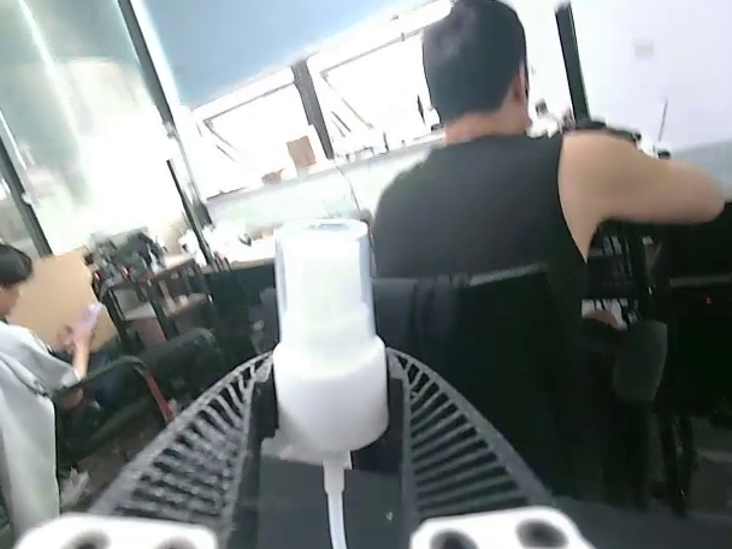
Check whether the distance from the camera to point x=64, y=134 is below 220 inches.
Yes.
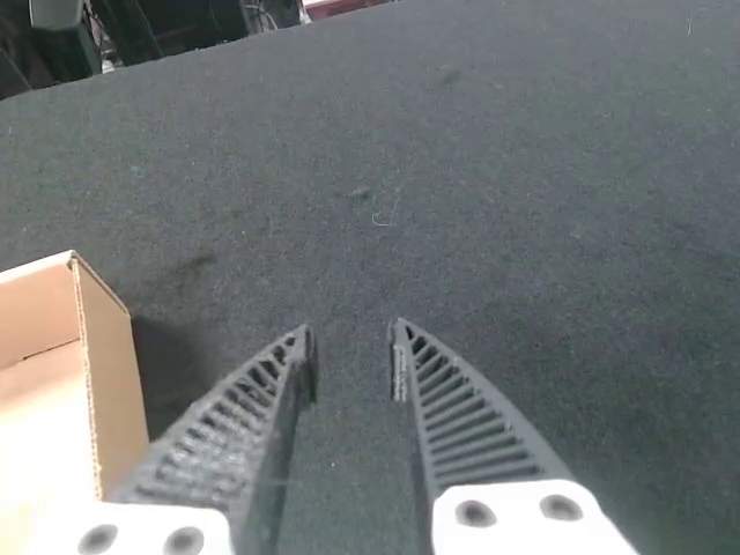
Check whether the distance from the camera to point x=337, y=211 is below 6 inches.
No.
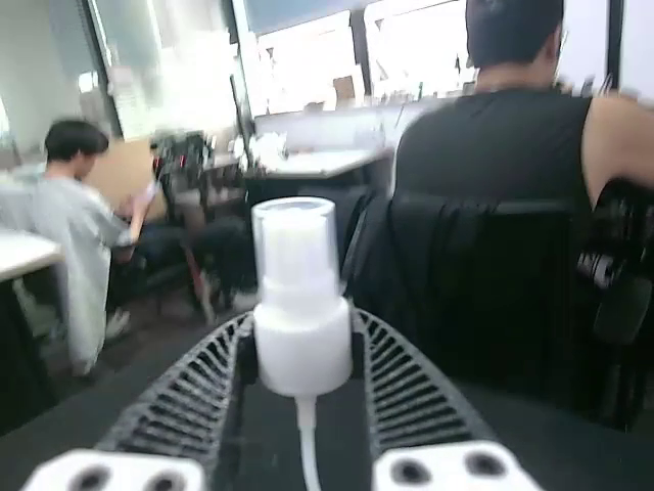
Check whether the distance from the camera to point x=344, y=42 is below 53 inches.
No.
